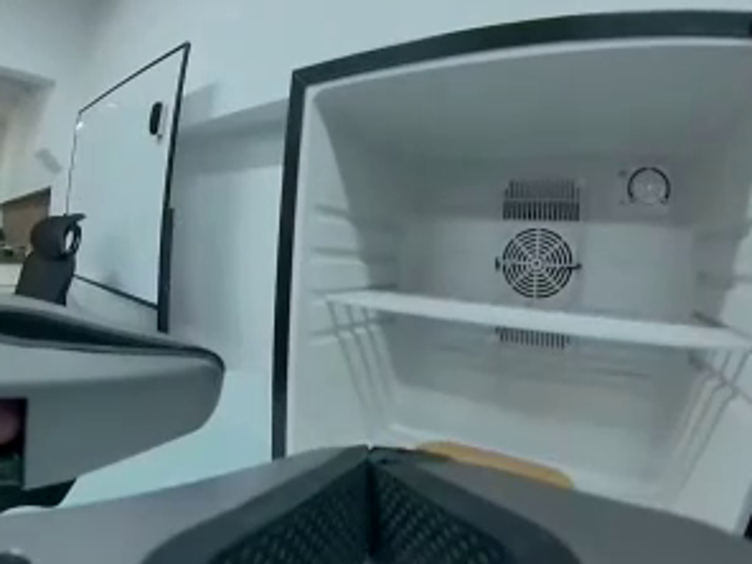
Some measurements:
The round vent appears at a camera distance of 42.1 cm.
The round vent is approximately 8.2 cm in width.
